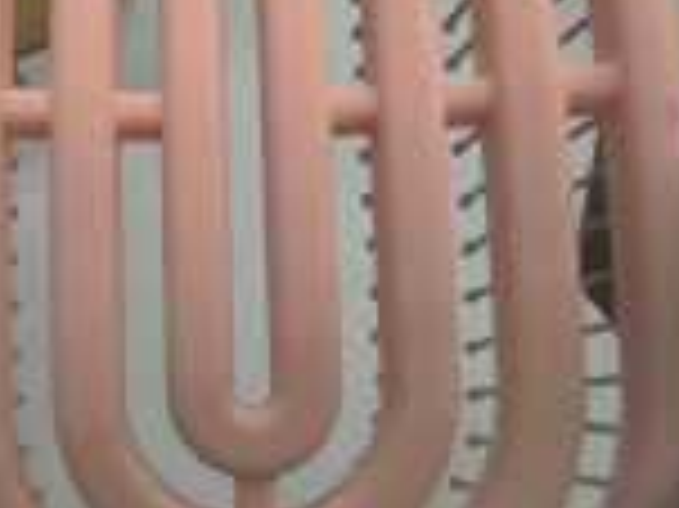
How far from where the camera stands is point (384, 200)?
78mm

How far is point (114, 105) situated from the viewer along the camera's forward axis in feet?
0.25

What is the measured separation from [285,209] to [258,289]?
0.467 feet

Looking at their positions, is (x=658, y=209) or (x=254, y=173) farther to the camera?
(x=254, y=173)

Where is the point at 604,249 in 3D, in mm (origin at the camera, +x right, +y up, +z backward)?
(21, 1, -83)

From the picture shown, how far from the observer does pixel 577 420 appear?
7.8 centimetres

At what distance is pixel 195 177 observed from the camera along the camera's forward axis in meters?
0.08

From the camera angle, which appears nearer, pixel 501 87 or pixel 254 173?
pixel 501 87

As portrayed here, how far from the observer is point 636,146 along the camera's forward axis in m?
0.08

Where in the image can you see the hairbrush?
[249, 195]

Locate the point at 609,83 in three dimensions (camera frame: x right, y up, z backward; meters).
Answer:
(0.020, 0.013, -0.078)

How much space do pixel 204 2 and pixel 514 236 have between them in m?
0.03

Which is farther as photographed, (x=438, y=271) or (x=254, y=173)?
(x=254, y=173)

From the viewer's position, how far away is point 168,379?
0.248 feet

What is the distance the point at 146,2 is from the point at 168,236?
0.21 meters

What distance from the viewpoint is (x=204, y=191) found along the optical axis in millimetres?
77

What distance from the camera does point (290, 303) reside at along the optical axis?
76mm
